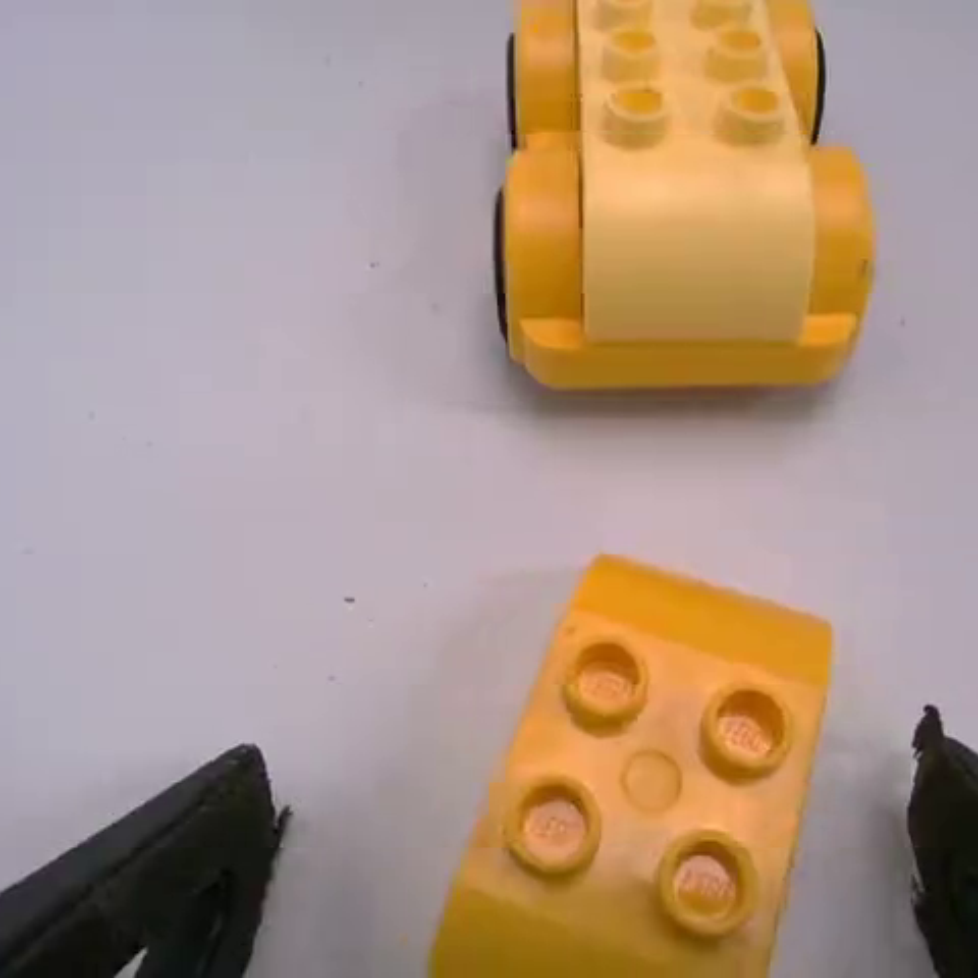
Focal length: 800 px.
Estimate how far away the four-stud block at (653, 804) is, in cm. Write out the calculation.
Real size ≈ 3.1 cm
Edges: (503, 760), (796, 847)
Size in the image = √((796 - 503)² + (847 - 760)²) = 306 px
Depth = focal length × real size / size in the image = 800 × 3.1 / 306 = 8.1 cm
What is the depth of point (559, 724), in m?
0.086
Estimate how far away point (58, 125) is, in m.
0.183
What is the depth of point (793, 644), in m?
0.091
